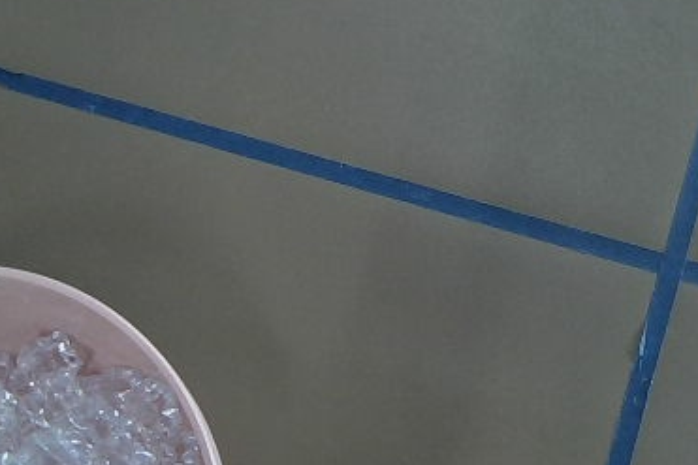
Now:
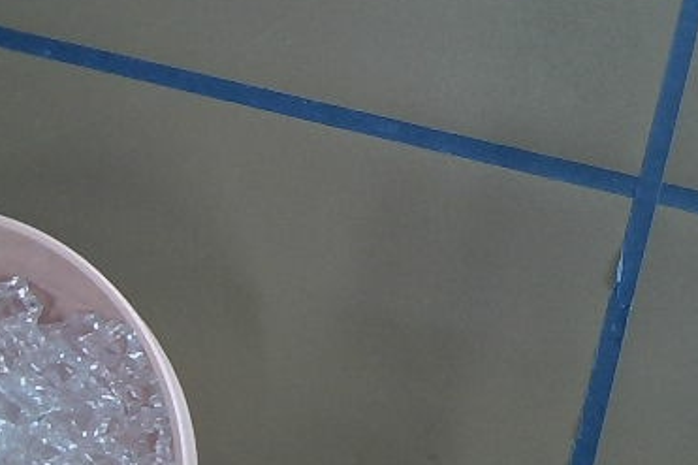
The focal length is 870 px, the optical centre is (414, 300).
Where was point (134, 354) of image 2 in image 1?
[168, 411]
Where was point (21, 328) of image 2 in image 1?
[61, 382]
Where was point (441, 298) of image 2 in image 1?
[467, 364]
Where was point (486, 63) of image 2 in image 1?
[518, 136]
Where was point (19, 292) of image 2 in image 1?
[60, 346]
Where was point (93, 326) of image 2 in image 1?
[130, 383]
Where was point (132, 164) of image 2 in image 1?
[171, 221]
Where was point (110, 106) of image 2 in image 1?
[151, 163]
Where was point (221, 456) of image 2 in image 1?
out of view
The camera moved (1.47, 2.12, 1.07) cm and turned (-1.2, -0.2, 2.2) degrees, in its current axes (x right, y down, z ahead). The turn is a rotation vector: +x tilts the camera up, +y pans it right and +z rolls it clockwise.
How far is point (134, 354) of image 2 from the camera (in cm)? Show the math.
In image 1: (168, 411)
Lens distortion: small
Without the rotation = (168, 411) rotated by (1.2, 0.2, -2.2) degrees = (176, 402)
Shift in y = 402 - 354 = 48 px
Pixels from centre = 402 - 300 = 102 px
Depth = (focal length * move down - pixels from centre * move ahead) / shift = (870 * 2.12 - 102 * 1.07) / 48 = (1844.4 - 109.14) / 48 = 1735.26 / 48 = 36.2 cm
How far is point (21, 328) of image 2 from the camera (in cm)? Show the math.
In image 1: (61, 382)
Lens distortion: small
Without the rotation = (61, 382) rotated by (1.2, 0.2, -2.2) degrees = (68, 377)
Shift in y = 377 - 328 = 49 px
Pixels from centre = 377 - 300 = 77 px
Depth = (focal length * move down - pixels from centre * move ahead) / shift = (870 * 2.12 - 77 * 1.07) / 49 = (1844.4 - 82.39) / 49 = 1762.01 / 49 = 36.0 cm
